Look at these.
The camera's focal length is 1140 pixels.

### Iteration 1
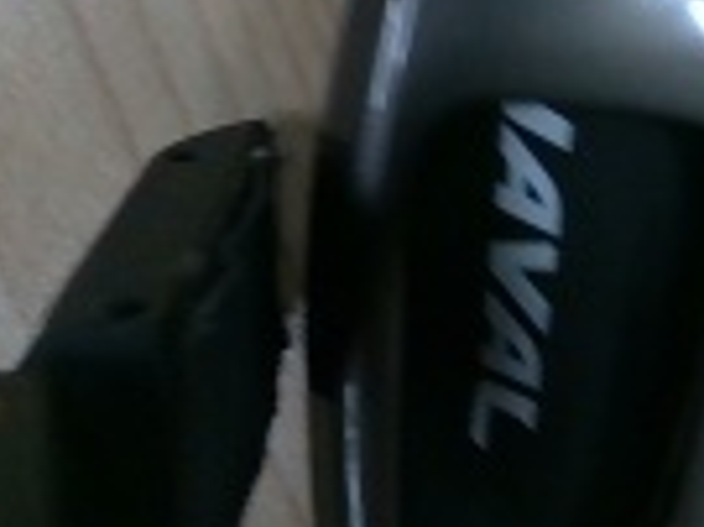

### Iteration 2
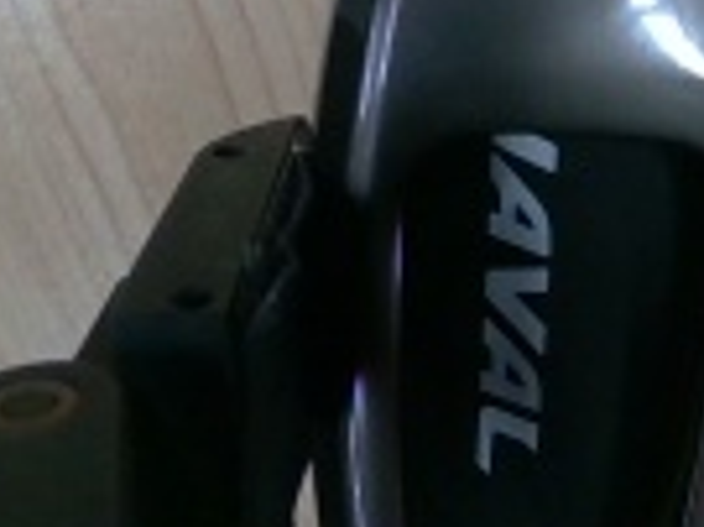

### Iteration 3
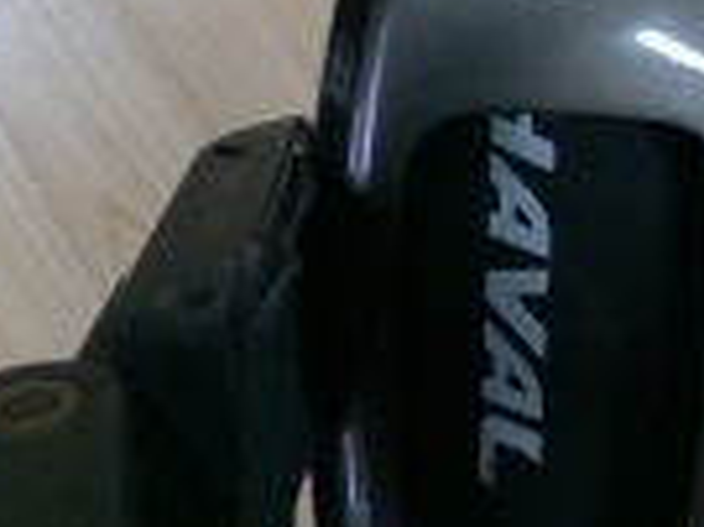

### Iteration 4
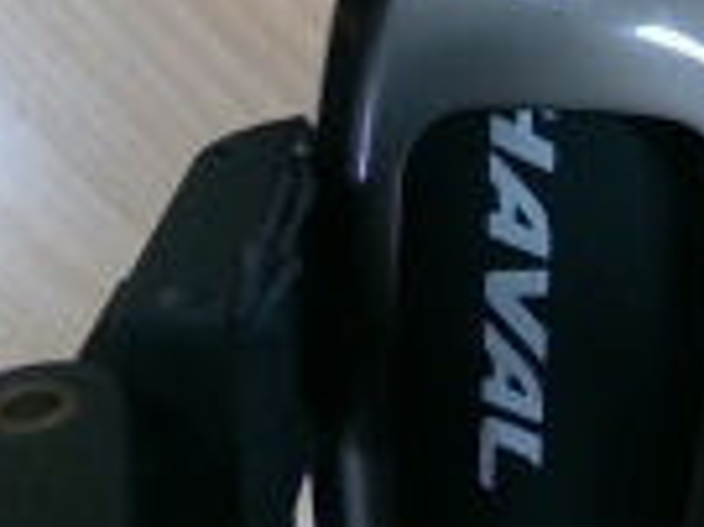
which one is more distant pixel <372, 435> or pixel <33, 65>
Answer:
Pixel <33, 65>
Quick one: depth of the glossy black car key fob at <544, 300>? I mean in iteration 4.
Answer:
9.3 centimetres
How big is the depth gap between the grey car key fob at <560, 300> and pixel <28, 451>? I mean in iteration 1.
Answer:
2.1 centimetres
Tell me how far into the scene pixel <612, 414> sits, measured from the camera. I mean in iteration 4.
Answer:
9.5 centimetres
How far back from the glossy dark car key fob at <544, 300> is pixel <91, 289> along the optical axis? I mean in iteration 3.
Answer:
17.8 centimetres
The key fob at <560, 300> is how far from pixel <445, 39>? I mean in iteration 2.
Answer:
2.3 centimetres
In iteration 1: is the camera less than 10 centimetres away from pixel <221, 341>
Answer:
Yes
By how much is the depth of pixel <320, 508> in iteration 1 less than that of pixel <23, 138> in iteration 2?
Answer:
6.6 centimetres
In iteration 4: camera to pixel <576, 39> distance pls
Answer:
8.7 centimetres
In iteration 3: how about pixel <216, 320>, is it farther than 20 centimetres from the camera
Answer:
No
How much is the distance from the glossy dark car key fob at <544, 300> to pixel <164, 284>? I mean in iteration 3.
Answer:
3.1 centimetres
